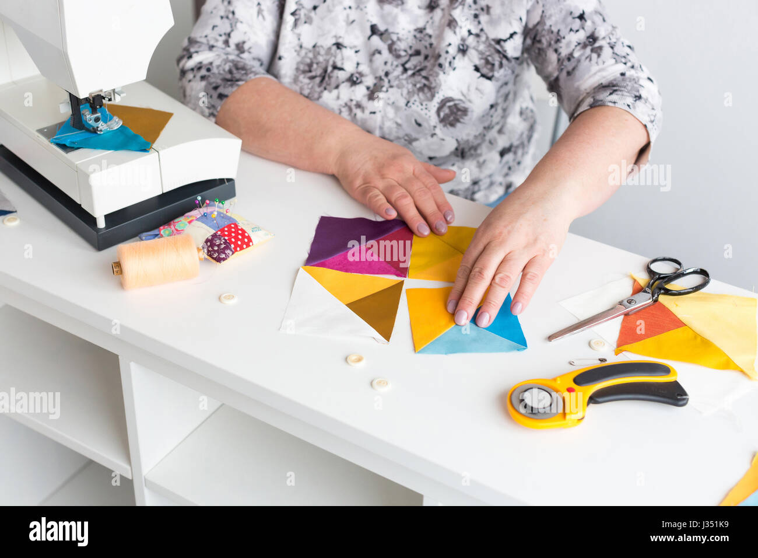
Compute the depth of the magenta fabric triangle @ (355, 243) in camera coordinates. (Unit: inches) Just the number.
49.8

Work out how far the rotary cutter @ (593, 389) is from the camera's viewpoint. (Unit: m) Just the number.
1.039

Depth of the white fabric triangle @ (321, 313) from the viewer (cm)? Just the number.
114.5

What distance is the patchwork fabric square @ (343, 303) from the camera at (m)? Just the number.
1.166

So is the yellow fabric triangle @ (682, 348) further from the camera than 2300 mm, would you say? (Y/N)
N

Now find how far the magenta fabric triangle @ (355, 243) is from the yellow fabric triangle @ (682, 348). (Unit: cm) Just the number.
38.0

